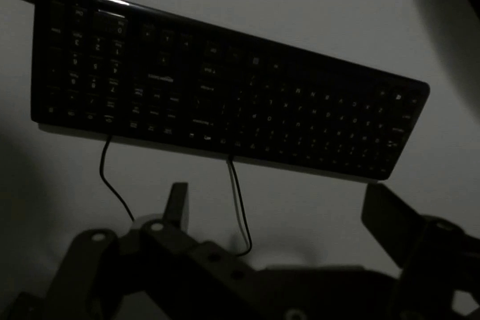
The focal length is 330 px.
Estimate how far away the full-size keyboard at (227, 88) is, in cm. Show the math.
Actual size ≈ 45.0 cm
Edges: (31, 57), (417, 119)
Apparent size = √((417 − 31)² + (119 − 57)²) = 391 px
Depth = focal length × actual size / apparent size = 330 × 45.0 / 391 = 38.0 cm
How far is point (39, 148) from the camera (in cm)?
37.3
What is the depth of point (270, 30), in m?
0.35
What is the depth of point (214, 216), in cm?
45.0
